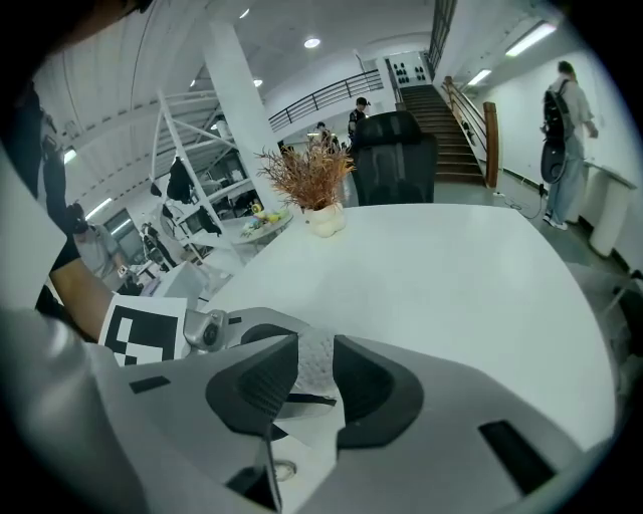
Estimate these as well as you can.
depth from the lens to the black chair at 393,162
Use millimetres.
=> 687 mm or so.
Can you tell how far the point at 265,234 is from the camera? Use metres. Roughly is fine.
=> Around 0.88 m.
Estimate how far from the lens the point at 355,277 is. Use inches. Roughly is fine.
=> It's roughly 11 in from the lens.
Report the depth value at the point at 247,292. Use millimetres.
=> 331 mm or so.
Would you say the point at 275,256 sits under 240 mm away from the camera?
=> No.
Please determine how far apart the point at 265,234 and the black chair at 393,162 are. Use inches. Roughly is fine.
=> Just about 33 in.
